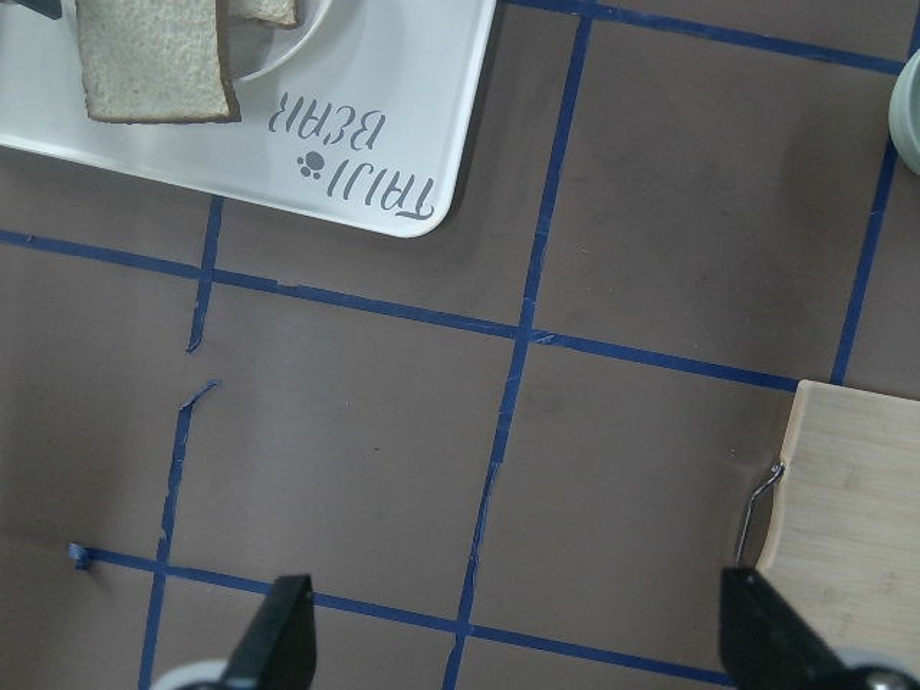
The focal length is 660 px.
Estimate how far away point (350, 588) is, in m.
0.53
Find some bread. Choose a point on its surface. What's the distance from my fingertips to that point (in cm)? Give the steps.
Where the fingertips would meet: at (513, 590), depth ≈ 16.0 cm
Bread: at (151, 53), depth ≈ 45.0 cm
Ahead = object depth − fingertip depth = 45.0 − 16.0 = 29.0 cm
Right of the fingertips ≈ -22.6 cm
Down from the fingertips ≈ -25.5 cm
Straight-line distance = √(ahead² + right² + down²) = √(29.0² + (-22.6)² + (-25.5)²) = 44.7 cm
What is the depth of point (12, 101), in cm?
49.8
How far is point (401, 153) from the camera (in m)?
0.49
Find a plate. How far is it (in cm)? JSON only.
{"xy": [263, 46], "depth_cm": 48.7}
